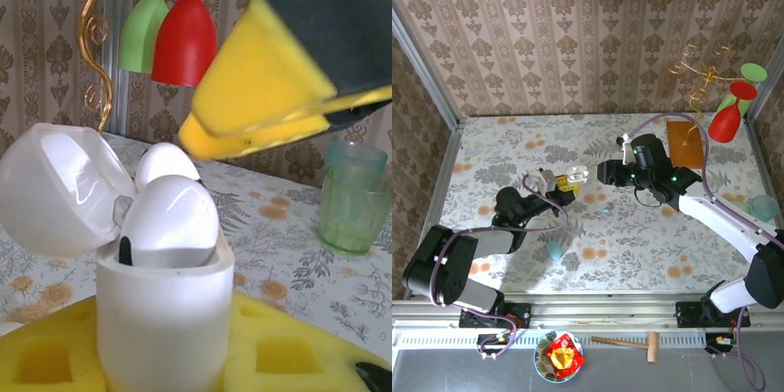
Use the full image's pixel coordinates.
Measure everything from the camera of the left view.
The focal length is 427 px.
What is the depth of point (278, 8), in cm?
11.2
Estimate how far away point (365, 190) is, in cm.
47.2
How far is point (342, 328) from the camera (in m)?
0.395
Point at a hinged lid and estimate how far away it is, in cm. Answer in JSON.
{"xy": [56, 189], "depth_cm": 5.5}
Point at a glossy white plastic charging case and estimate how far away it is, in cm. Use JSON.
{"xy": [159, 336], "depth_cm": 5.7}
